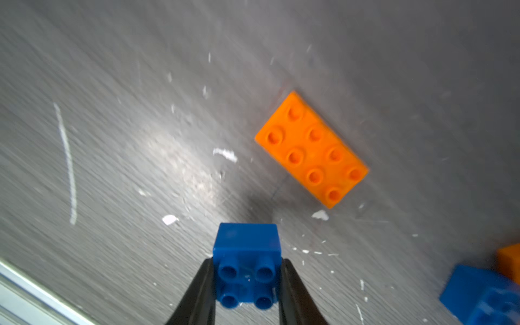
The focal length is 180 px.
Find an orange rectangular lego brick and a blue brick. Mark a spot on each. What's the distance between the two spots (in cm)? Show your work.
Orange rectangular lego brick: pixel (296, 138), depth: about 10.0 cm
Blue brick: pixel (246, 248), depth: about 8.2 cm
Difference across the image: about 5.6 cm
Depth difference = 10.0 - 8.2 = 1.8 cm
Straight-line distance = sqrt(difference across the image^2 + depth difference^2) = sqrt(5.6^2 + 1.8^2) = 5.9 cm
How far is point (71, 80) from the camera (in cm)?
10.8
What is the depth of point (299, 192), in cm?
11.9
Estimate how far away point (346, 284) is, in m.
0.134
